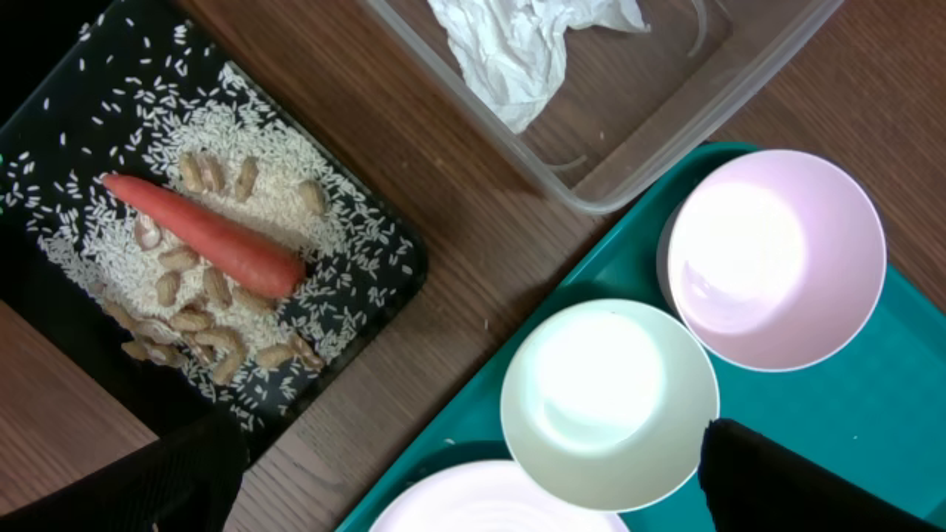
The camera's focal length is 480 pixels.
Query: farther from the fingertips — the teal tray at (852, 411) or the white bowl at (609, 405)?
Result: The teal tray
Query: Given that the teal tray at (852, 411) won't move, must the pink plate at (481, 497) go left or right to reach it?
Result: Right
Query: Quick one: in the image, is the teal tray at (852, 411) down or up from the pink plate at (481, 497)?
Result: Up
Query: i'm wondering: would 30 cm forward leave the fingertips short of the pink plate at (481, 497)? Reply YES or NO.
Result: NO
